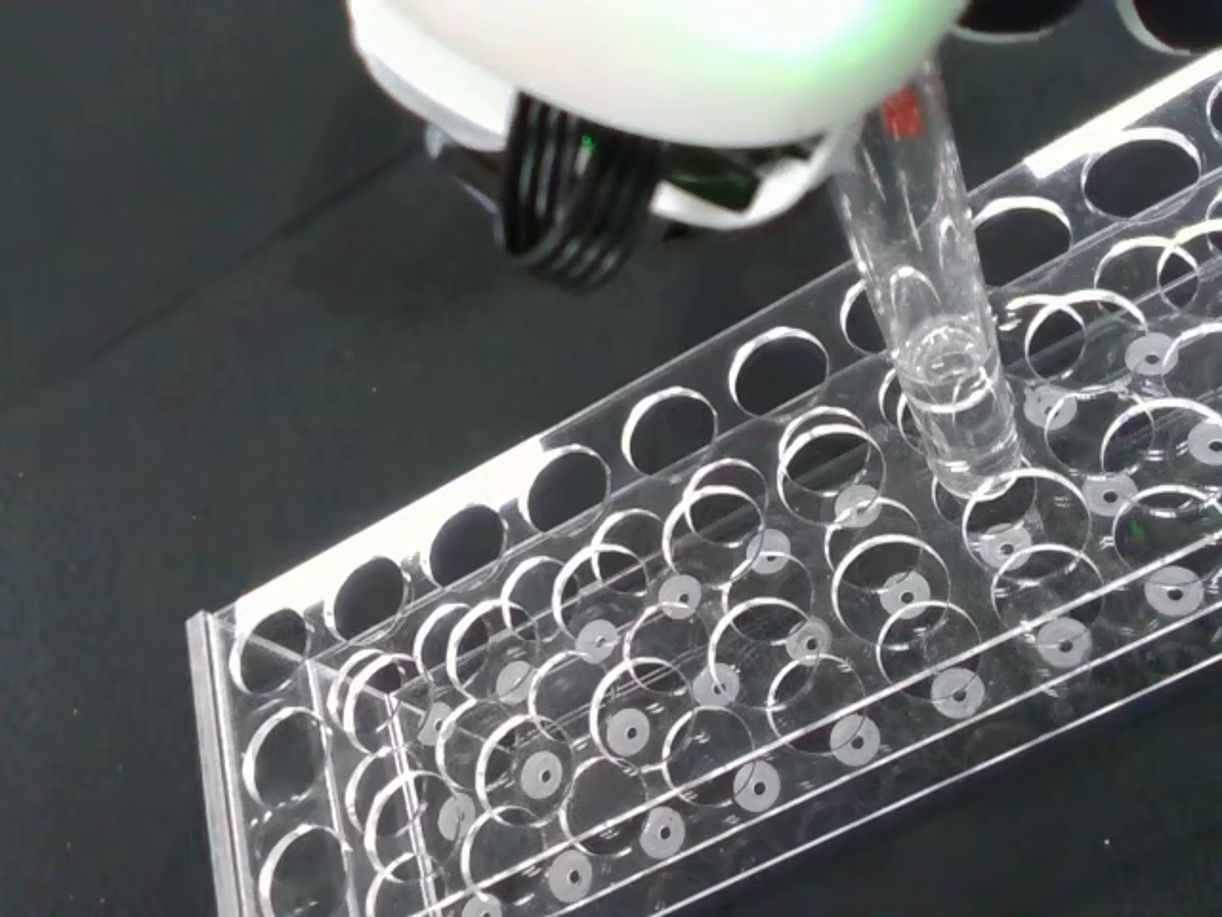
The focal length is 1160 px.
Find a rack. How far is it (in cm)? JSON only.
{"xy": [631, 707], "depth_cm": 26.0}
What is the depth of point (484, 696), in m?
0.272
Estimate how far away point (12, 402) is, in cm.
43.3
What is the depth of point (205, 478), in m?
0.373
